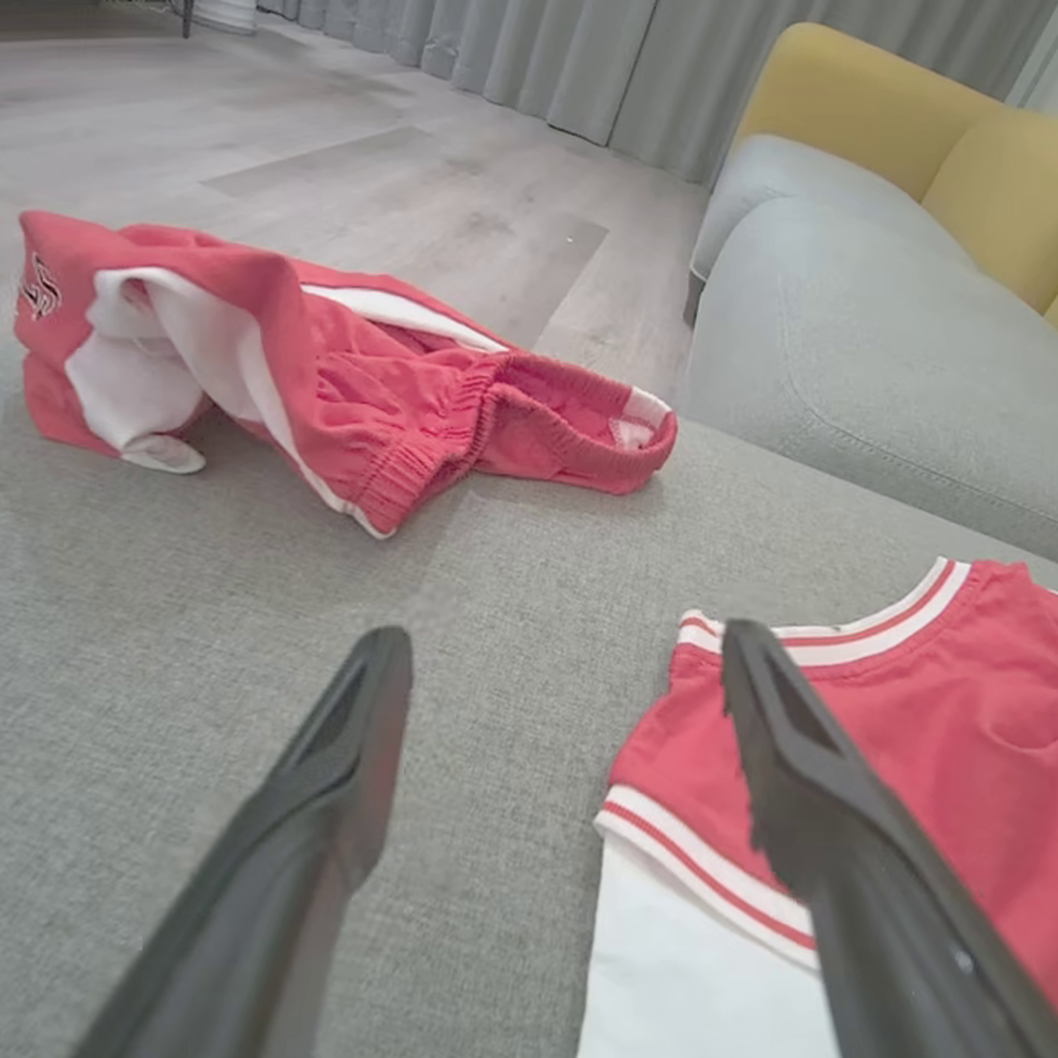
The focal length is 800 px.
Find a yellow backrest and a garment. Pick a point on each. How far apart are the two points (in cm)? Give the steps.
Yellow backrest: at (1037, 179), depth ~ 172.9 cm
Garment: at (179, 321), depth ~ 21.5 cm
Offset in the image plane ~ 141.8 cm
Depth offset = 172.9 - 21.5 = 151.4 cm
Total distance = sqrt(offset in the image plane**2 + depth offset**2) = sqrt(141.8**2 + 151.4**2) = 207.4 cm
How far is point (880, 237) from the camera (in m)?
1.286
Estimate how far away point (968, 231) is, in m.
2.001
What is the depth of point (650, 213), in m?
2.656
